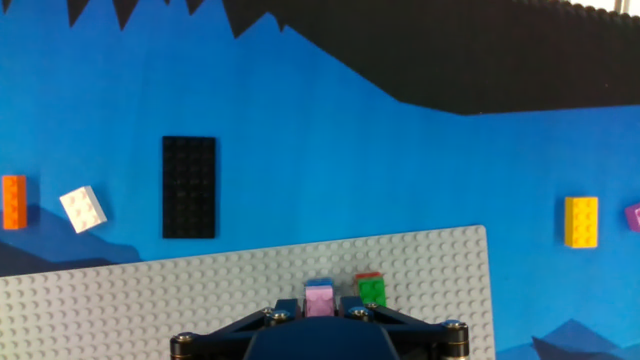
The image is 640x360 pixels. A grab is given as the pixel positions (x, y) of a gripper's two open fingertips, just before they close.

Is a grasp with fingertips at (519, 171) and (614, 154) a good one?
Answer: No

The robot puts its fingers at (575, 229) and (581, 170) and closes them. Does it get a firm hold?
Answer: No

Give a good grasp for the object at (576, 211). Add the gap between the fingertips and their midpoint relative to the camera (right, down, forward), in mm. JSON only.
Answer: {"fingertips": [[550, 221], [607, 221]], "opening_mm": 38, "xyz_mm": [168, 23, 298]}

